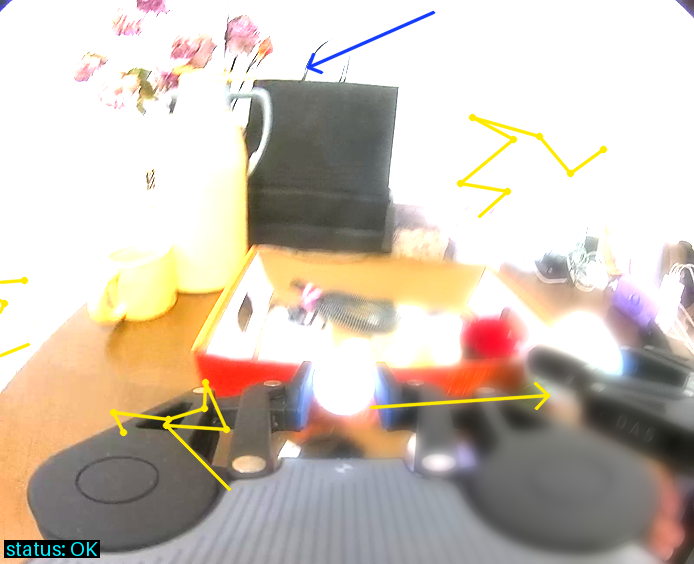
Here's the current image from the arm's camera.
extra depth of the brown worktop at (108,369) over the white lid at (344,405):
139 millimetres
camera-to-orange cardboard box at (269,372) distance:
210 millimetres
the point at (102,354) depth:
280 millimetres
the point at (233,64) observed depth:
399 millimetres
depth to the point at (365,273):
429 millimetres
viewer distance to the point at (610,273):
641 millimetres
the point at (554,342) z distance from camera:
164 millimetres
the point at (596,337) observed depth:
149 millimetres
